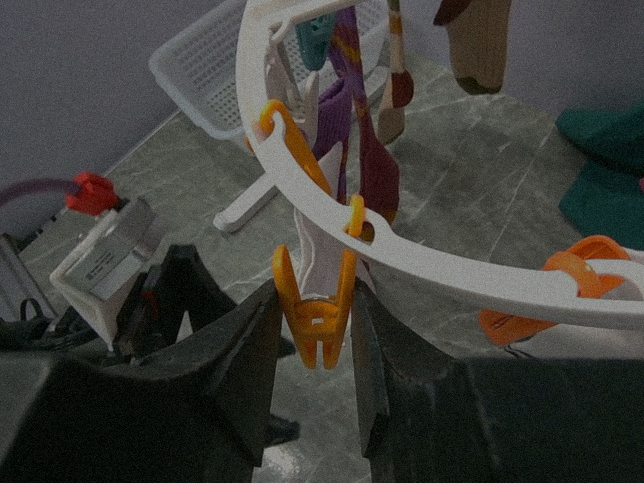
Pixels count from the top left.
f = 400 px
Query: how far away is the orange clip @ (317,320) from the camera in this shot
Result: The camera is 5.6 inches from the orange clip @ (317,320).
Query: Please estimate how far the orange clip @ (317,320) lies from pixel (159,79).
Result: It comes to 23.9 inches.
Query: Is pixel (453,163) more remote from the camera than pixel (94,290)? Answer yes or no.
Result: yes
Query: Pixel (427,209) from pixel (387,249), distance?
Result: Close to 17.7 inches.
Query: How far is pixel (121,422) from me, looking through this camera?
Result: Looks like 1.8 inches.
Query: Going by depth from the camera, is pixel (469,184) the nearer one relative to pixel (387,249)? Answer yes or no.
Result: no
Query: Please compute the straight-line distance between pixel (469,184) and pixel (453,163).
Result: Somewhere around 1.7 inches.
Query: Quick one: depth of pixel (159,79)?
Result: It's 24.2 inches away.
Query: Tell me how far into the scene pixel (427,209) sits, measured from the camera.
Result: Looks like 21.6 inches.
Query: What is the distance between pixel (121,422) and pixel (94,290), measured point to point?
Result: Roughly 7.2 inches.
